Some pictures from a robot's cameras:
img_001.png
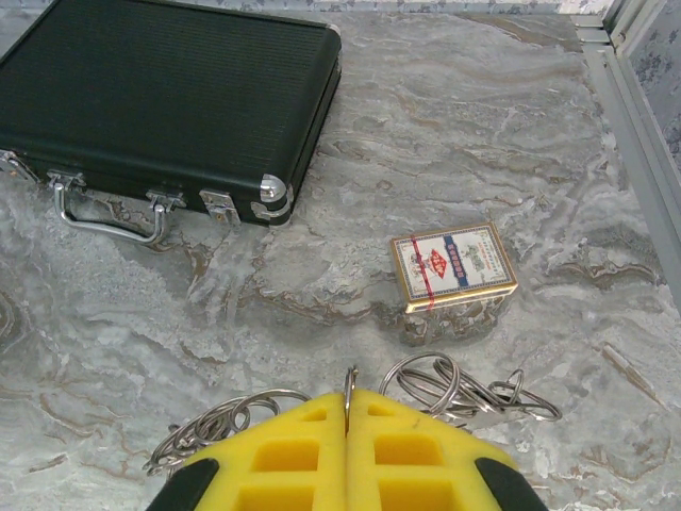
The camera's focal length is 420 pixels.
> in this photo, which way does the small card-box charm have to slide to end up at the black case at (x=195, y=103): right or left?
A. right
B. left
B.
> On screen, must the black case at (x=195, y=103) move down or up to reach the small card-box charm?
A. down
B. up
A.
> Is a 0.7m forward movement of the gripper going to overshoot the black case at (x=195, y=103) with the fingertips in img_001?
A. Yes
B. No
A.
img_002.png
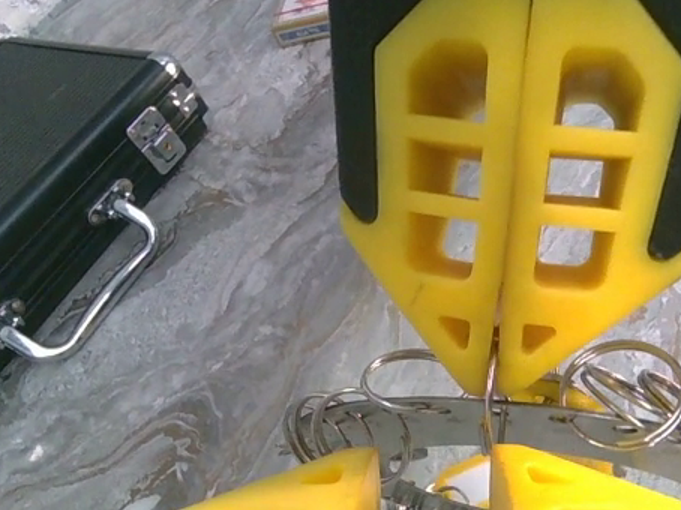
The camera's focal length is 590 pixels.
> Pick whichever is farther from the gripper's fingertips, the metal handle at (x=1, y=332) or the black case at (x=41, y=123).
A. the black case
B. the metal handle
A.
